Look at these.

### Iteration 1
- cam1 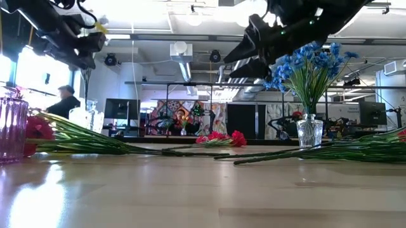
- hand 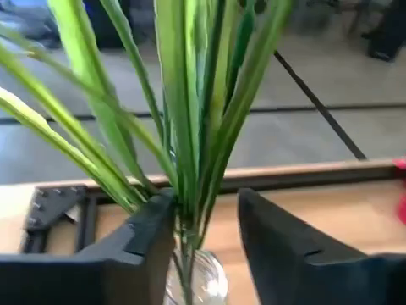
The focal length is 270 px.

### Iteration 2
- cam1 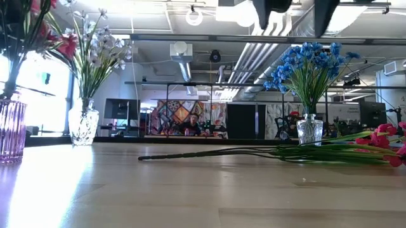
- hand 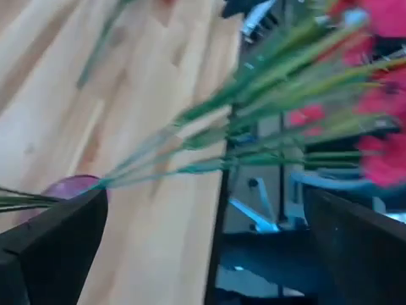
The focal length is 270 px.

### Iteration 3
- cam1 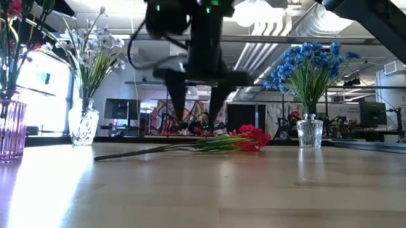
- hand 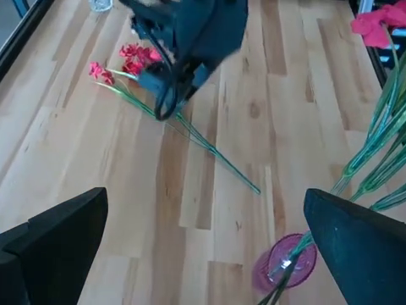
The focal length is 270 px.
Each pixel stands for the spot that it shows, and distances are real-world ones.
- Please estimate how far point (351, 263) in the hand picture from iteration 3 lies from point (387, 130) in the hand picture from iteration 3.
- I get 17.1 centimeters.
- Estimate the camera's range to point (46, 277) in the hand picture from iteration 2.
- 6.4 centimeters or so.
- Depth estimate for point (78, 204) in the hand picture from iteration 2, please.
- Maybe 8.3 centimeters.
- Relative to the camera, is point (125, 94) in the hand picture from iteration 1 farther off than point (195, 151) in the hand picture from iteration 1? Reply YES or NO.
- YES.
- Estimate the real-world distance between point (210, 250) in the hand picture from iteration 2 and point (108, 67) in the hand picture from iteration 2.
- Approximately 30.5 centimeters.
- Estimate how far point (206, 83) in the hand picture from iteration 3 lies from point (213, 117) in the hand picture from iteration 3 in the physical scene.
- It's about 8.3 centimeters.
